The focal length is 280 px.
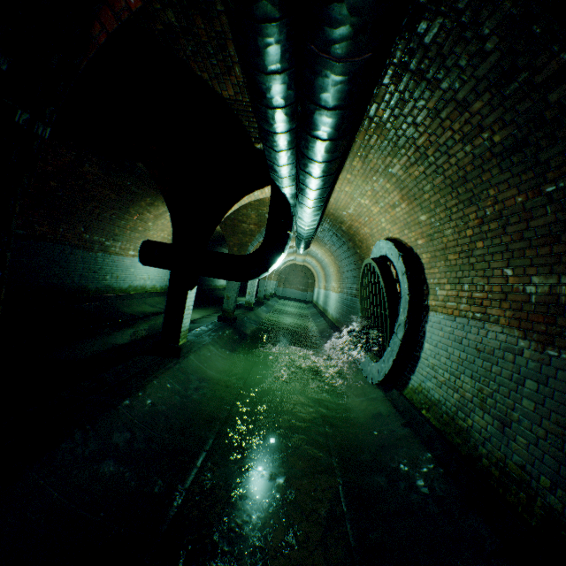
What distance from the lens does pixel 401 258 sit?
18.4ft

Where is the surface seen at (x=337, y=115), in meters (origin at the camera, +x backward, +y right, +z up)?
(-2.38, 0.46, 1.41)

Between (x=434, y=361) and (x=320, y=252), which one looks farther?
(x=320, y=252)

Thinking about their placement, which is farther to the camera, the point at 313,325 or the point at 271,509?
the point at 313,325

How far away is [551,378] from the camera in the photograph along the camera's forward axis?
8.23ft

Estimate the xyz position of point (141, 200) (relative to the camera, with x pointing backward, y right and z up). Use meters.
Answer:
(-10.54, -5.29, 3.08)

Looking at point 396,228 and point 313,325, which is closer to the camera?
point 396,228

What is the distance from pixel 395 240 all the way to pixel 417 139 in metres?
2.77

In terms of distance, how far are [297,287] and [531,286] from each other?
33148 mm

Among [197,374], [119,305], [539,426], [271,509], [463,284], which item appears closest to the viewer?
[539,426]

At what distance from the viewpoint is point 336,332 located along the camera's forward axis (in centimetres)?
1326

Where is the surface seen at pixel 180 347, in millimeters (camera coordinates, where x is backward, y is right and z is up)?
(-5895, -2128, -1335)

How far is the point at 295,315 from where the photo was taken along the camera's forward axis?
22.1 m

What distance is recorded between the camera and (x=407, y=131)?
3727 millimetres

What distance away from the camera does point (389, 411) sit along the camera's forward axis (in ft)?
17.0

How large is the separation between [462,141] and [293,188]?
3.11 metres

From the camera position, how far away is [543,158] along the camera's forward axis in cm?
250

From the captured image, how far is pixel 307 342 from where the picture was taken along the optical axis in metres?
11.9

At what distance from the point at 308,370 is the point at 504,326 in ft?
18.8

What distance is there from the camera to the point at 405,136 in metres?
3.84

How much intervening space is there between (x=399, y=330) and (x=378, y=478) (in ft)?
8.44

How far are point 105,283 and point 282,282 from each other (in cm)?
2572

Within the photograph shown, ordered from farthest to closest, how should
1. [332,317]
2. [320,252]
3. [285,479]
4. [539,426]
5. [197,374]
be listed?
[320,252] → [332,317] → [197,374] → [285,479] → [539,426]
